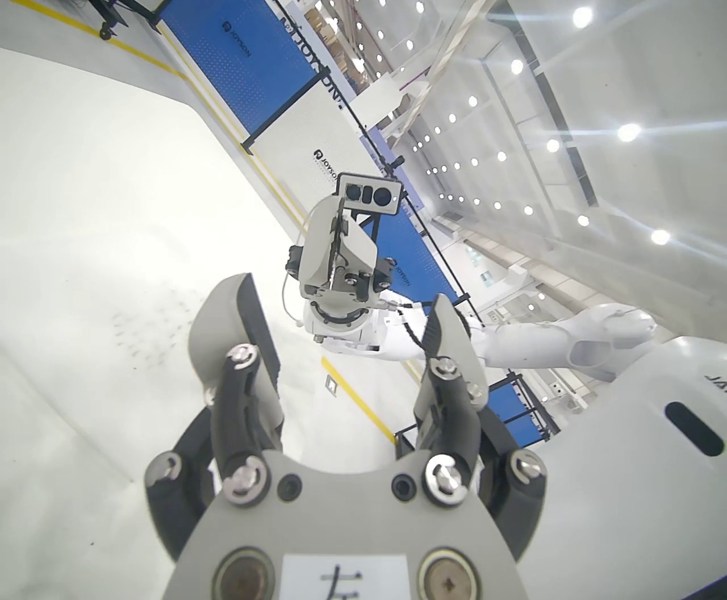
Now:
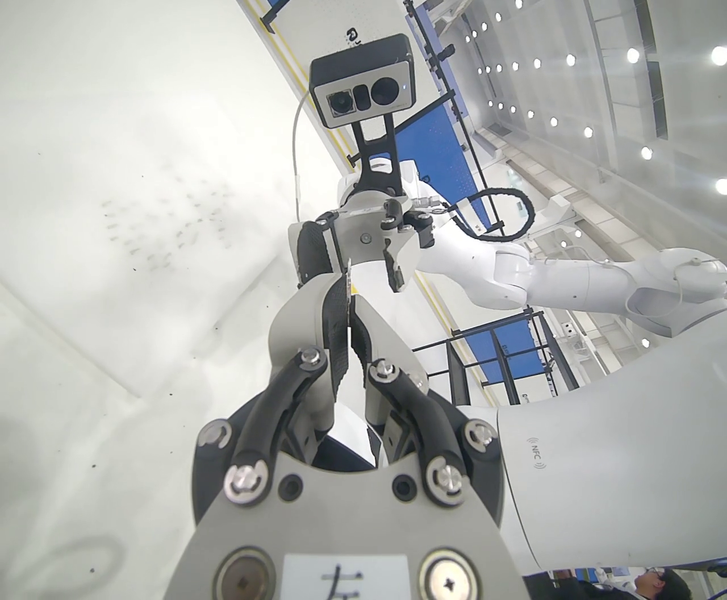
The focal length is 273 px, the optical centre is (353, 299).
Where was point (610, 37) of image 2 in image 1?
[531, 134]
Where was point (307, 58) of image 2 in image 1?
[282, 173]
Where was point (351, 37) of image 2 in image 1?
[317, 156]
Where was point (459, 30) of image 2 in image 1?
[407, 143]
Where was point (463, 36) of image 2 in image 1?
[411, 147]
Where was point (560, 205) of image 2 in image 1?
[518, 273]
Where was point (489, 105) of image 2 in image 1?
[440, 198]
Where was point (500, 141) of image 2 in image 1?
[454, 225]
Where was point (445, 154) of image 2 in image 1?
[407, 241]
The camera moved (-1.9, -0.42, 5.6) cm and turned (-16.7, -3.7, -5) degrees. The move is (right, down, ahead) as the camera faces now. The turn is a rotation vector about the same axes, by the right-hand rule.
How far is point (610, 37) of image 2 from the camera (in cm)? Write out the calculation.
Same point in image 1: (531, 134)
Lens distortion: too large to triangulate
Estimated depth ≈ 404.2 cm
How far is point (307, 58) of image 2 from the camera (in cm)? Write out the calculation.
Same point in image 1: (282, 173)
Lens distortion: too large to triangulate
Estimated depth ≈ 239.4 cm
